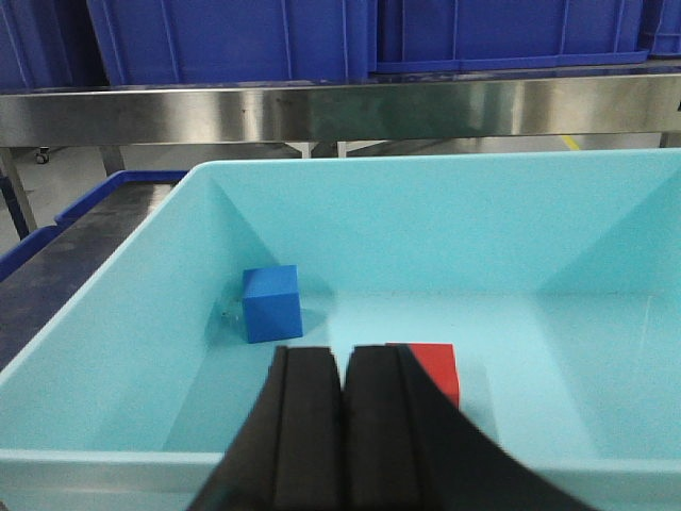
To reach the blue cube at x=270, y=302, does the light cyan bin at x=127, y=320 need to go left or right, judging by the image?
right
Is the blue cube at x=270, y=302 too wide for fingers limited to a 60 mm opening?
no
